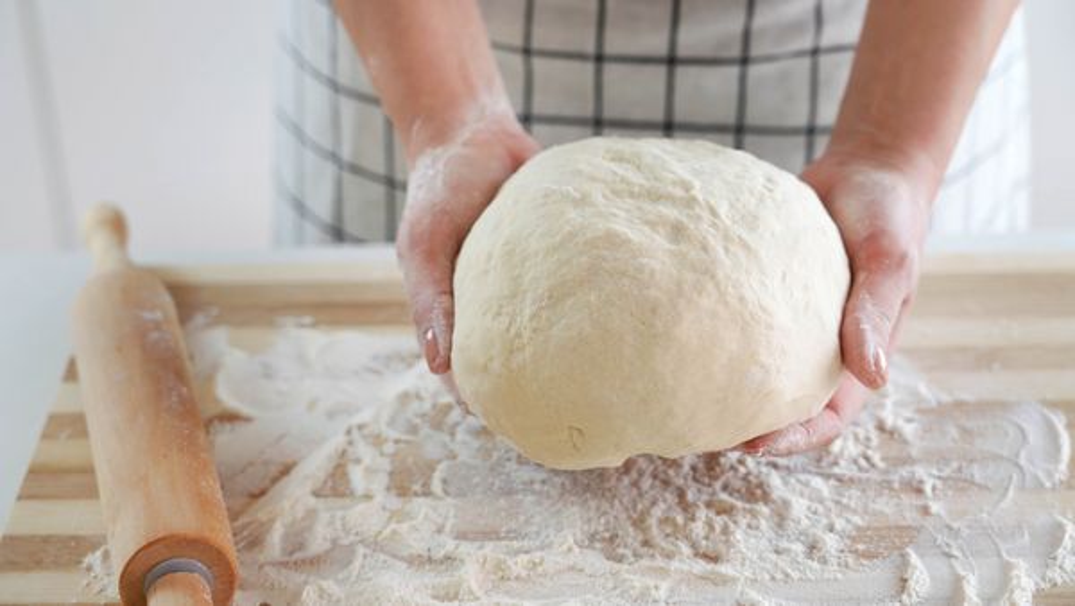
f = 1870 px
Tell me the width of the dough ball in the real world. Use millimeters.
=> 210
